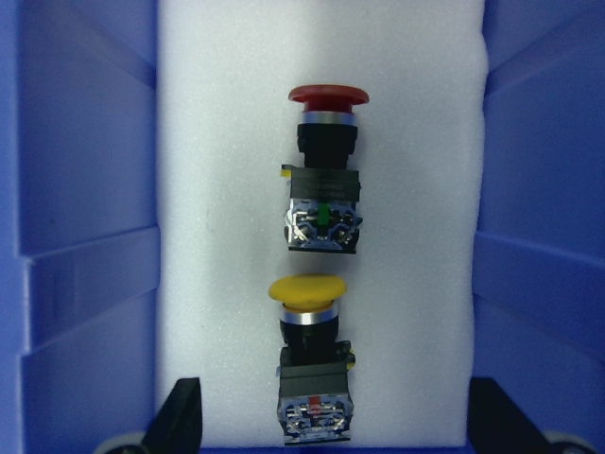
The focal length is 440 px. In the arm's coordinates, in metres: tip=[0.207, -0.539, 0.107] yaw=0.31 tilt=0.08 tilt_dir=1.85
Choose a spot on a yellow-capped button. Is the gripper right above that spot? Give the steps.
Yellow-capped button: at (307, 359)
Where the gripper would land: (331, 343)
Error right in the picture ≈ -0.012 m
Error up in the picture ≈ -0.008 m
Picture right, in the arm's axes = (cos(yaw), sin(yaw)) = (cos(0.31), sin(0.31)) = (0.952, 0.305)
Picture up, in the arm's axes = (-sin(yaw), cos(yaw)) = (-0.305, 0.952)
Move = error right * picture right + error up * picture up = -0.012 * (0.952, 0.305) + (-0.008) * (-0.305, 0.952) = (-0.009, -0.011) m
New position = tip + move = (0.207, -0.539) + (-0.009, -0.011) = (0.198, -0.550) m
Distance to move = sqrt((-0.009)^2 + (-0.011)^2) = 0.014 m
Lined up (within 0.02 m)? 0.014 < 0.02, so yes
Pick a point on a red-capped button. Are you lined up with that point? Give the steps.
Red-capped button: at (327, 189)
Where the gripper would land: (331, 343)
Error right in the picture ≈ -0.001 m
Error up in the picture ≈ 0.074 m
Picture right, in the arm's axes = (cos(yaw), sin(yaw)) = (cos(0.31), sin(0.31)) = (0.952, 0.305)
Picture up, in the arm's axes = (-sin(yaw), cos(yaw)) = (-0.305, 0.952)
Move = error right * picture right + error up * picture up = -0.001 * (0.952, 0.305) + 0.074 * (-0.305, 0.952) = (-0.024, 0.070) m
New position = tip + move = (0.207, -0.539) + (-0.024, 0.070) = (0.183, -0.469) m
Distance to move = sqrt((-0.024)^2 + 0.070^2) = 0.074 m
Lined up (within 0.02 m)? 0.074 >= 0.02, so no
